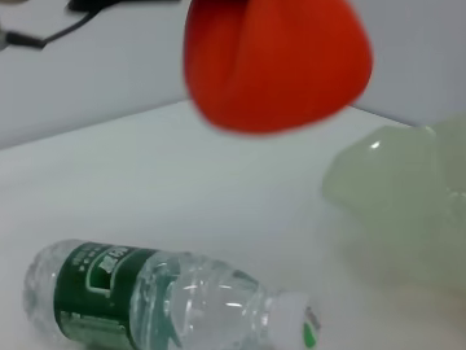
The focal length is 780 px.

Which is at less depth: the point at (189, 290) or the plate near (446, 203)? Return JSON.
{"result": "point at (189, 290)"}
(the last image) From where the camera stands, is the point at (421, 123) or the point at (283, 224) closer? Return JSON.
{"result": "point at (283, 224)"}
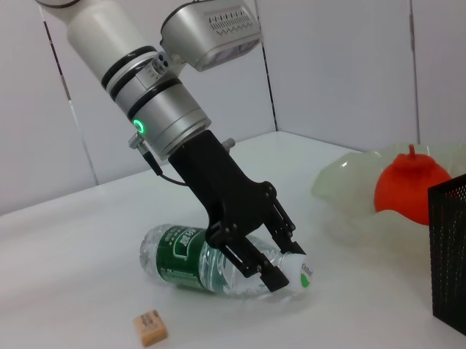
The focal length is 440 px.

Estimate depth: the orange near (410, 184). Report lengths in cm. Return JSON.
{"result_cm": 47.8}
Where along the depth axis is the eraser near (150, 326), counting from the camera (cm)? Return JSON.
{"result_cm": 39.4}
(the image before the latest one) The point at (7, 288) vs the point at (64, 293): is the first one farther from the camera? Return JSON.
{"result": true}
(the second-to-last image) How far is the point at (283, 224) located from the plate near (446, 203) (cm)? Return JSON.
{"result_cm": 12.4}
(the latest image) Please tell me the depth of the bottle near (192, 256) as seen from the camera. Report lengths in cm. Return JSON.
{"result_cm": 42.4}
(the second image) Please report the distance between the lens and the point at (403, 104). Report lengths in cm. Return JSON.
{"result_cm": 64.2}
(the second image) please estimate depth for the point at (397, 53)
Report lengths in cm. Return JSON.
{"result_cm": 62.0}
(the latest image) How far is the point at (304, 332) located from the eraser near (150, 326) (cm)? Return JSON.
{"result_cm": 13.5}
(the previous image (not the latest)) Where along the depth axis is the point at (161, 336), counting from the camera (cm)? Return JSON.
{"result_cm": 43.6}
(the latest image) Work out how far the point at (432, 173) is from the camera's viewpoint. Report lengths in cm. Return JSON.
{"result_cm": 47.7}
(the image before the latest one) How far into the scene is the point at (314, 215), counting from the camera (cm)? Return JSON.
{"result_cm": 62.0}
